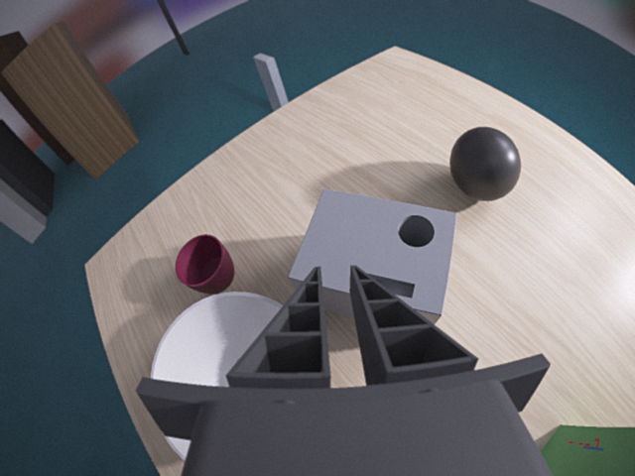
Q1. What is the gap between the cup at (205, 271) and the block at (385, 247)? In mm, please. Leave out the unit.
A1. 69

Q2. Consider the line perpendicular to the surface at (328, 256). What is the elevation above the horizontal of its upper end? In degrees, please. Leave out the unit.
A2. 90

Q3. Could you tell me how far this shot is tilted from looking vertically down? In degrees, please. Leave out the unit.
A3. 31

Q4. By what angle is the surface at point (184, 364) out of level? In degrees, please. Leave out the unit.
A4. 42

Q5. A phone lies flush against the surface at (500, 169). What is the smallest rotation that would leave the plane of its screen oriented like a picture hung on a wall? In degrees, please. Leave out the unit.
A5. 40

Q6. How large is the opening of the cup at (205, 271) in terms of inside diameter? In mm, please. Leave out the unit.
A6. 45

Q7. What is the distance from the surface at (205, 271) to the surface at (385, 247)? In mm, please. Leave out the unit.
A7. 172

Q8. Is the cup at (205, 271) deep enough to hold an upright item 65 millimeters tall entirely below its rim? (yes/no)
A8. No

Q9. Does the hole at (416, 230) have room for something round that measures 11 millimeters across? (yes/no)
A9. Yes

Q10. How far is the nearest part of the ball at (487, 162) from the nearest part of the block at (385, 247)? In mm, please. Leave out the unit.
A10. 51

